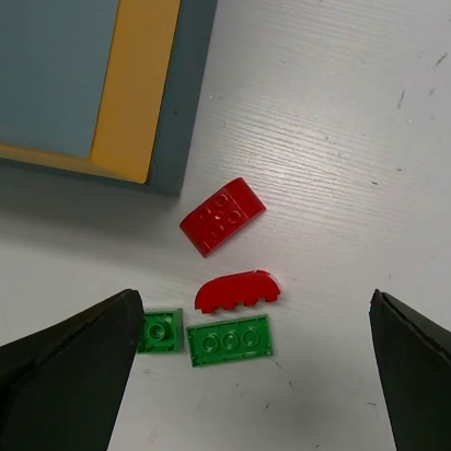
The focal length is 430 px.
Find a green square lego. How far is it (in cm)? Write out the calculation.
Location: (162, 331)
Edges: (159, 311), (159, 351)
Size in the image = 351 - 311 = 40 px
Actual size ~ 3.3 cm
Depth = focal length * actual size / size in the image = 430 * 3.3 / 40 = 35.5 cm
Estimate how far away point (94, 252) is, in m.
0.345
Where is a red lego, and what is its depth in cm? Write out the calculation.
Location: (233, 205)
Edges: (190, 240), (252, 191)
Size in the image = sqrt((252 - 190)**2 + (240 - 191)**2) = 79 px
Actual size ~ 6.1 cm
Depth = focal length * actual size / size in the image = 430 * 6.1 / 79 = 33.2 cm
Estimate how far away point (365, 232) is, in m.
0.337
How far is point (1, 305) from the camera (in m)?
0.348
